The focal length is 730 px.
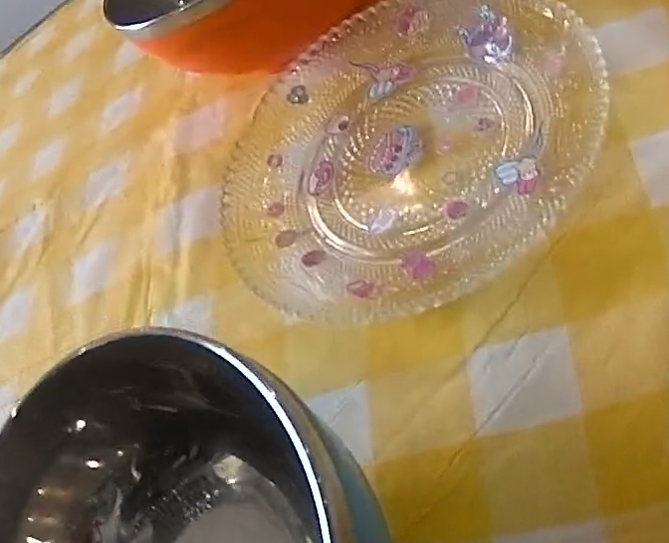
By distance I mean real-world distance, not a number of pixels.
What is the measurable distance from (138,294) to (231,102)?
0.10m

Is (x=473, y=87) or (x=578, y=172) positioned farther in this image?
(x=473, y=87)

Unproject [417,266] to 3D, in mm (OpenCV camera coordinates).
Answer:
(26, -2, 232)

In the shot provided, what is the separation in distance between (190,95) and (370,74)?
114 millimetres

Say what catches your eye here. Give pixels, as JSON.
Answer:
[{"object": "glass plate", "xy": [413, 153]}]

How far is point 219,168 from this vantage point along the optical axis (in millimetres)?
320

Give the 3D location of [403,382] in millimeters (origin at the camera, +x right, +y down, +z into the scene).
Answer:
(20, 33, 219)

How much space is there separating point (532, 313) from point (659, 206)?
0.05 meters

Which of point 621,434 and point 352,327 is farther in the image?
point 352,327

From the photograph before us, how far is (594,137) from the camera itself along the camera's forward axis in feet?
0.69

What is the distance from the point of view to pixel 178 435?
7.00 inches

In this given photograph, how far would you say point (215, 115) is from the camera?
34.2cm

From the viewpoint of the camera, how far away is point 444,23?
276 millimetres

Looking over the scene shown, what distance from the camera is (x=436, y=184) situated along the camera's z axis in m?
0.25

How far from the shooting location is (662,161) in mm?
208

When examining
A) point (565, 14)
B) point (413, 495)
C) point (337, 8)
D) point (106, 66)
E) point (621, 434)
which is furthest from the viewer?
point (106, 66)

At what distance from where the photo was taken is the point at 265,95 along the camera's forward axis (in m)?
0.32

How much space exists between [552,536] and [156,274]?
0.20 meters
